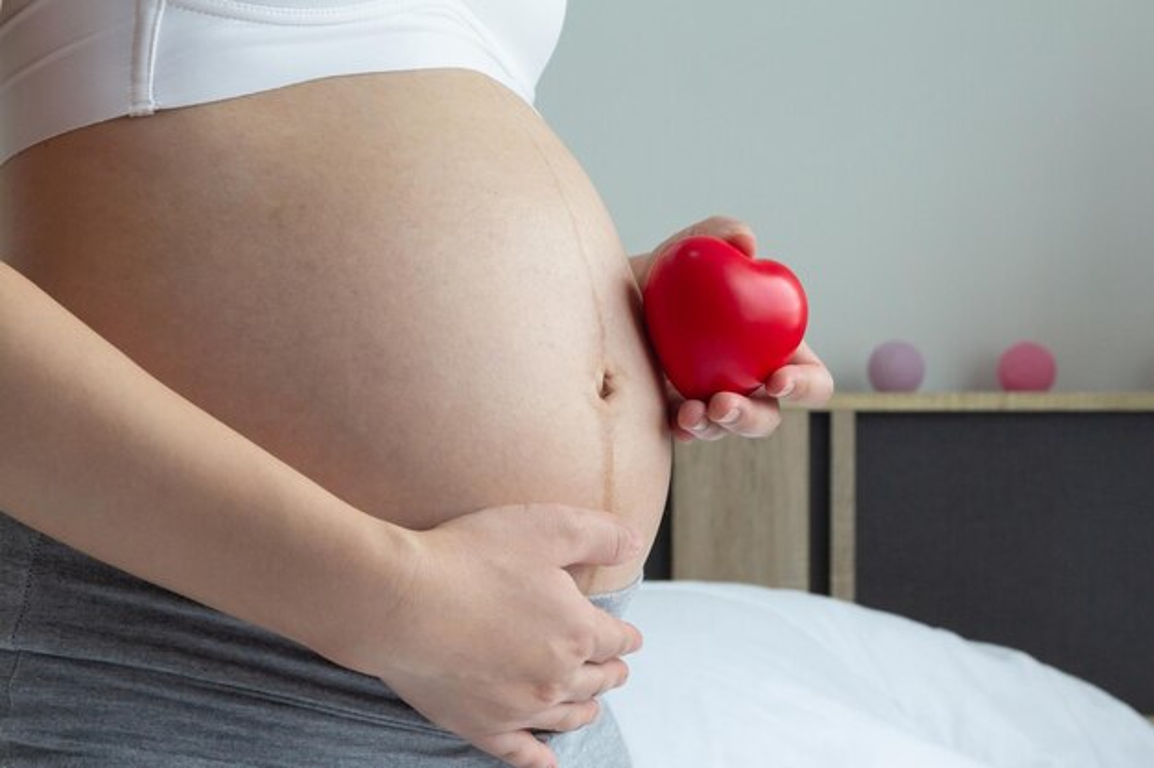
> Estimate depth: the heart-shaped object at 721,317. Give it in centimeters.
Estimated at 93.0 centimeters.
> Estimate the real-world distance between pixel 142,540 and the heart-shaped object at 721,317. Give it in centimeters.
26.7 centimeters
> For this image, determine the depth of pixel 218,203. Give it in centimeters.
It's about 84.2 centimeters away.
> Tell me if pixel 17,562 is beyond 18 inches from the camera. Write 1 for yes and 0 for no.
1
